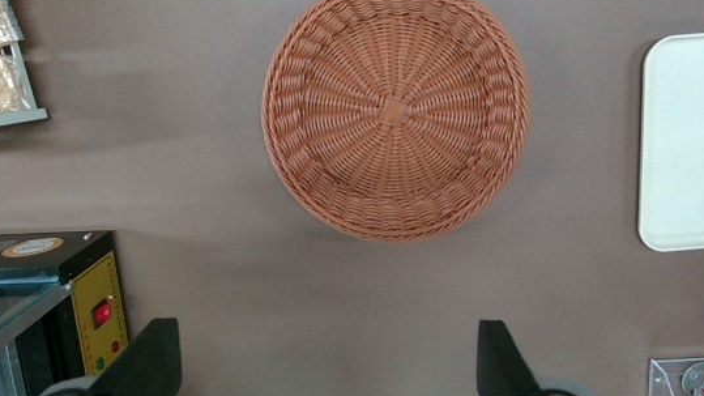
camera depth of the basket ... 0.591 meters
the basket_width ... 0.291 meters
